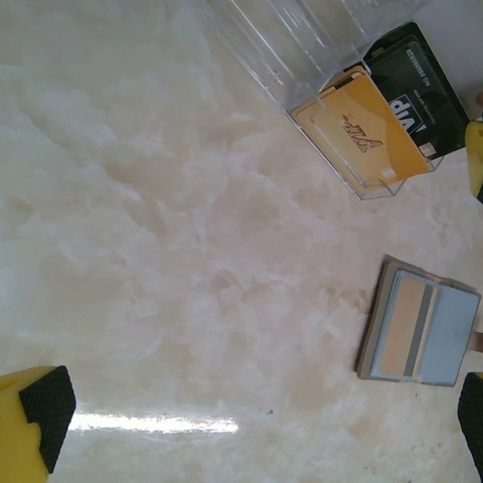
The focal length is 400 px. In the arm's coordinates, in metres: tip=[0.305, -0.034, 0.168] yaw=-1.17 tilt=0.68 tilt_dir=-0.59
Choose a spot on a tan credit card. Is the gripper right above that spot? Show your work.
Tan credit card: pixel (353, 126)
Going straight down, the gripper lands at: (111, 282)
Offset right in the picture ≈ 0.148 m
Offset up in the picture ≈ 0.095 m
Picture right, in the arm's axes = (cos(yaw), sin(yaw)) = (cos(-1.17), sin(-1.17)) = (0.390, -0.921)
Picture up, in the arm's axes = (-sin(yaw), cos(yaw)) = (0.921, 0.390)
Move = offset right * picture right + offset up * picture up = 0.148 * (0.390, -0.921) + 0.095 * (0.921, 0.390) = (0.145, -0.099) m
Goal = tip + move = (0.305, -0.034) + (0.145, -0.099) = (0.450, -0.133) m
Distance to move = sqrt(0.145^2 + (-0.099)^2) = 0.176 m
Lined up (within 0.02 m)? 0.176 >= 0.02, so no
